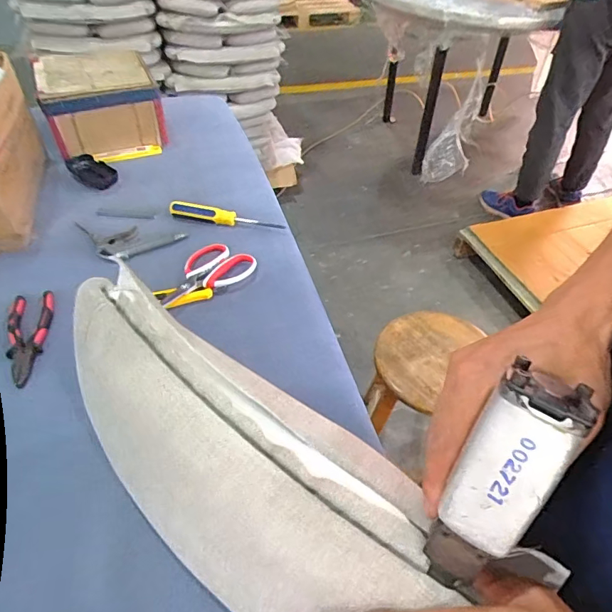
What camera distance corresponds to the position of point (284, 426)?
12.05 inches

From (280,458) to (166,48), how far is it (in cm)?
190.0

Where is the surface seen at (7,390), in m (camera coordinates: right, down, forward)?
(-0.361, 0.102, 0.550)

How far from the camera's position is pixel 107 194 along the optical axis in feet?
2.78

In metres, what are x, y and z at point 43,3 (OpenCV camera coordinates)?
(-0.901, -1.035, 1.558)

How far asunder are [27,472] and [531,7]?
6.614 feet

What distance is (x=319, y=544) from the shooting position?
277 mm

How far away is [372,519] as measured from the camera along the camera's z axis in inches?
10.94

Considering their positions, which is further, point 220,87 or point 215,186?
point 220,87

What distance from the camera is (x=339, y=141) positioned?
2.69m

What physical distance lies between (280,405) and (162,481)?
0.417ft

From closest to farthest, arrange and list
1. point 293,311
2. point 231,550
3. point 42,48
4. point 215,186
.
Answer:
point 231,550, point 293,311, point 215,186, point 42,48

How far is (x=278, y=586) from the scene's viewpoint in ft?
1.03

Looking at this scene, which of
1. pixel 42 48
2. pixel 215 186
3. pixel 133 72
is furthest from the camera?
pixel 42 48

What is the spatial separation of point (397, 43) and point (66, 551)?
2322 millimetres

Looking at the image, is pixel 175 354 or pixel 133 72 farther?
pixel 133 72

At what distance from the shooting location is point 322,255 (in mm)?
1937

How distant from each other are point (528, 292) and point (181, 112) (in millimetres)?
1320

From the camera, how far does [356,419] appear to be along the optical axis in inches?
21.52

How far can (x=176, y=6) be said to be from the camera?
167.1 centimetres

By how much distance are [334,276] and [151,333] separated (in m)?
1.54

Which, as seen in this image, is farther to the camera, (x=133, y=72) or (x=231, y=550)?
(x=133, y=72)

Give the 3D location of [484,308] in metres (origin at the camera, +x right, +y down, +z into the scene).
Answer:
(0.667, 0.009, 1.701)
